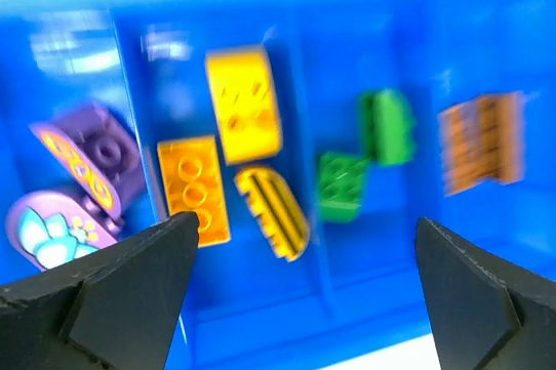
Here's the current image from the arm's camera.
<question>Should a gripper that must stay clear of the purple brick at (86, 139) avoid moving left from the yellow lego at (189, 160), as seen by the camera?</question>
<answer>yes</answer>
<question>In image pixel coordinates, with x growing rightward, does the purple brick at (86, 139) have a larger x value than the yellow lego at (189, 160)?</question>
<answer>no</answer>
